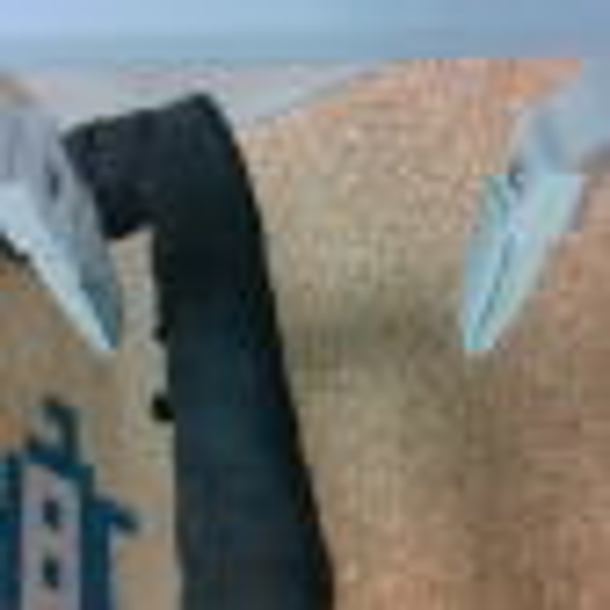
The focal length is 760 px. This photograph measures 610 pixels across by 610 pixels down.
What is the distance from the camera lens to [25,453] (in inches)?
8.41

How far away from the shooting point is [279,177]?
404 mm

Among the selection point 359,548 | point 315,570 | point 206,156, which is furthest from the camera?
point 359,548

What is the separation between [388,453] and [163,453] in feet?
0.301

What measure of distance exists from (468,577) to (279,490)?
15.5 centimetres

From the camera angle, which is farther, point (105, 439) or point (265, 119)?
point (265, 119)

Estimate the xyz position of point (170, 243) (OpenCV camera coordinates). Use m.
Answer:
(-0.035, -0.016, 0.189)

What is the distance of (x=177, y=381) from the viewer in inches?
6.71

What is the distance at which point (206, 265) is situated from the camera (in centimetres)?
18.4

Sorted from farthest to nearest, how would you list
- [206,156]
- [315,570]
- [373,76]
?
[373,76] > [206,156] > [315,570]

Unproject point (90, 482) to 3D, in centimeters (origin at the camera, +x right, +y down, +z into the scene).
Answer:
(-6.8, 5.5, 23.7)

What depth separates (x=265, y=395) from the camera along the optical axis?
0.166m

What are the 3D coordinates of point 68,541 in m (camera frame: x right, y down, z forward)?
(-0.069, 0.067, 0.218)

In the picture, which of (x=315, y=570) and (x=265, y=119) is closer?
(x=315, y=570)

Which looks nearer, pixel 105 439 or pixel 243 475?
pixel 243 475

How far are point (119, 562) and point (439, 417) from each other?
5.45 inches

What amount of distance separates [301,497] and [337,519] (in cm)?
15.9

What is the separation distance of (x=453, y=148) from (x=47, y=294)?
0.213 meters

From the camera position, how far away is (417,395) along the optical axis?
1.052 ft

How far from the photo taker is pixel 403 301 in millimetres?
344

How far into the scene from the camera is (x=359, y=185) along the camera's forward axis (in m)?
0.384

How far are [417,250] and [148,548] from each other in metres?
0.179

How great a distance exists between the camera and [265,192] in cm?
40.3
